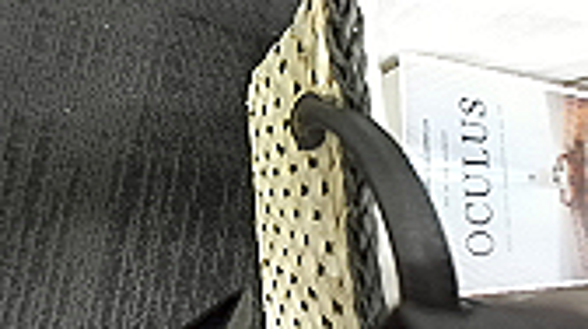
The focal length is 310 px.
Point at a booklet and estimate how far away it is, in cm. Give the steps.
Position in the image: (488, 127)
Opposite edges: (484, 71), (484, 292)
Apparent size = 292 - 71 = 221 px
Actual size ≈ 17.2 cm
Distance from the camera = focal length · actual size / apparent size = 310 · 17.2 / 221 = 24.1 cm
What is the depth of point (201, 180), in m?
0.268
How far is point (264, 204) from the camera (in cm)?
25.4
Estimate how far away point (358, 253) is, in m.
0.135
